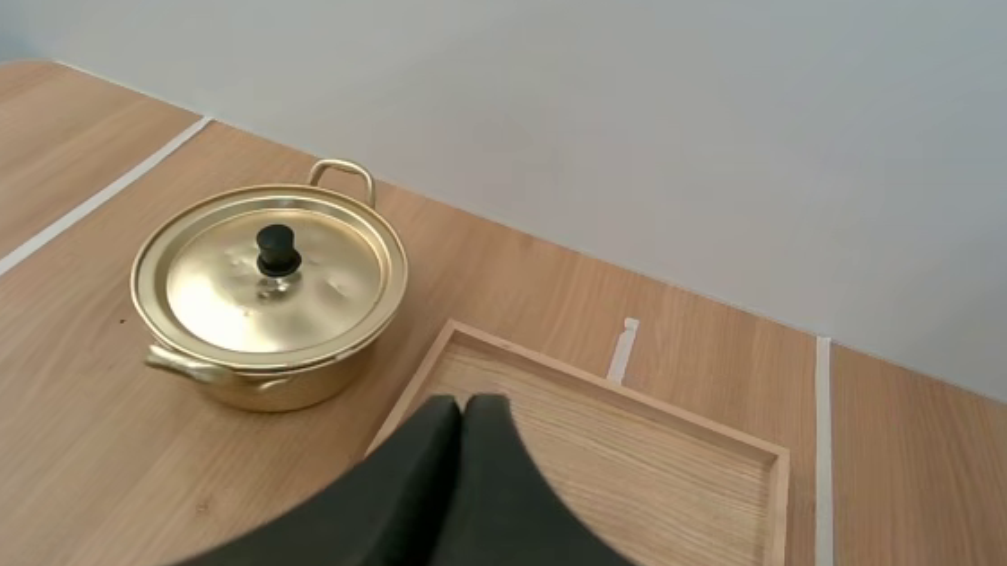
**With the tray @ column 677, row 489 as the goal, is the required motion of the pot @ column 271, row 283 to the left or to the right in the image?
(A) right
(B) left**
(A)

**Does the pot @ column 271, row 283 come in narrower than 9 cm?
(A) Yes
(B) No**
(B)

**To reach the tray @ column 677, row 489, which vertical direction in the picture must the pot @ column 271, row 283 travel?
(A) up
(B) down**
(B)

